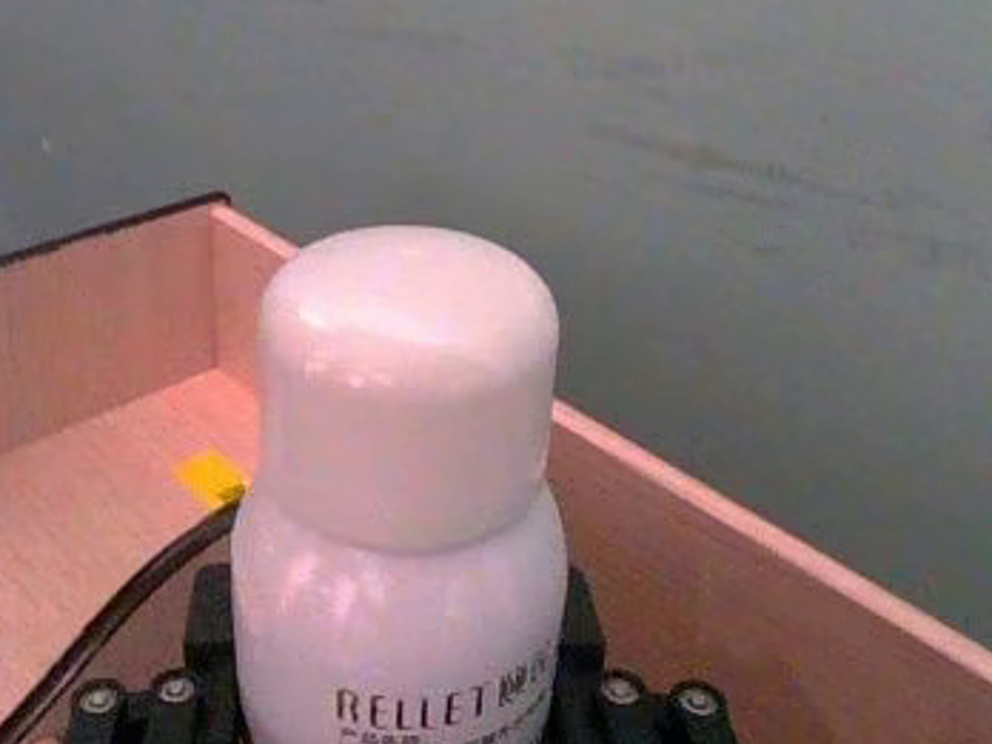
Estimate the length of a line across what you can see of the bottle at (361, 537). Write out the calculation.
Real size: about 3.8 cm
Edge pixels: (231, 542), (558, 531)
Size in the image = sqrt((558 - 231)^2 + (542 - 531)^2) = 327 px
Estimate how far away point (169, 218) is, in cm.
31.1
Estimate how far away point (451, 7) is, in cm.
32.7
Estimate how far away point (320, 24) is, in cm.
36.7
